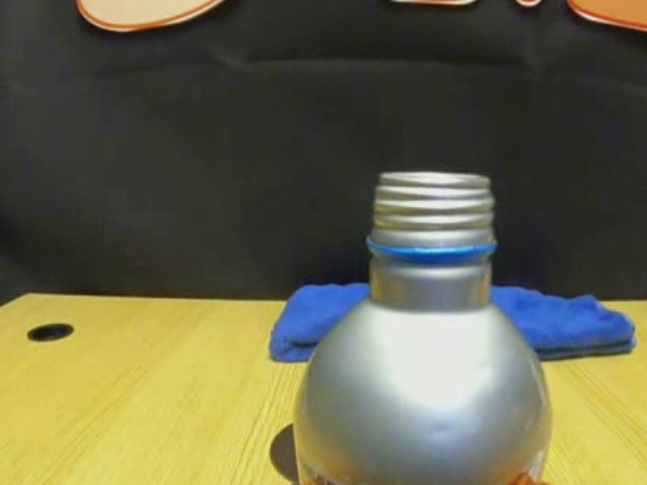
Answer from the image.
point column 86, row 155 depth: 554 mm.
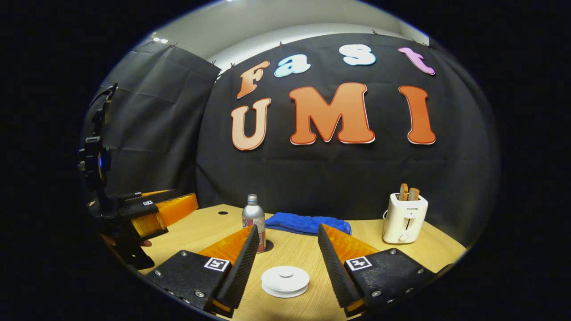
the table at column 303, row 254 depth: 353 mm.
